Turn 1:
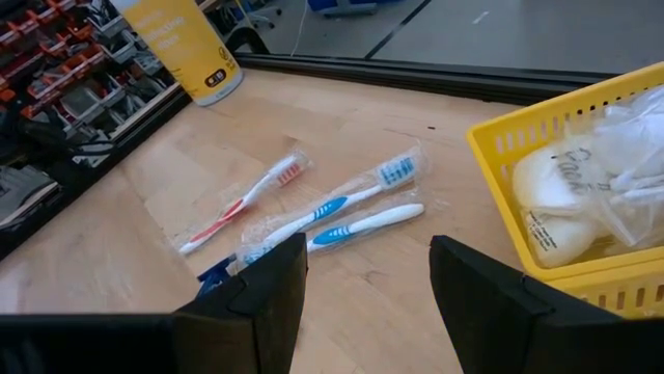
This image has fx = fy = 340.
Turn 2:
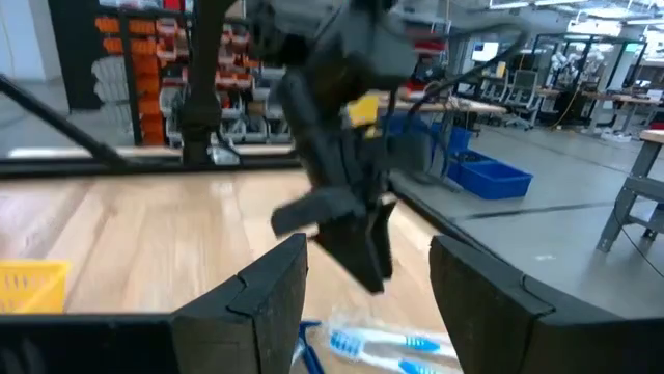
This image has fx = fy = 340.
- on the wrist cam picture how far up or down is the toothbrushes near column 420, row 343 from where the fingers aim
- Move 0.194 meters down.
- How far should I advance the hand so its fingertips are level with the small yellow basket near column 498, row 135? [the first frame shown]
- Roughly 0.121 meters ahead of the tips.
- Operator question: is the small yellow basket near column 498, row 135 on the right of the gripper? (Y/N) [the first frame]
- Y
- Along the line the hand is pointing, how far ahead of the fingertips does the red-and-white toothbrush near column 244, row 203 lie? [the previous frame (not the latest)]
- Close to 0.235 meters.
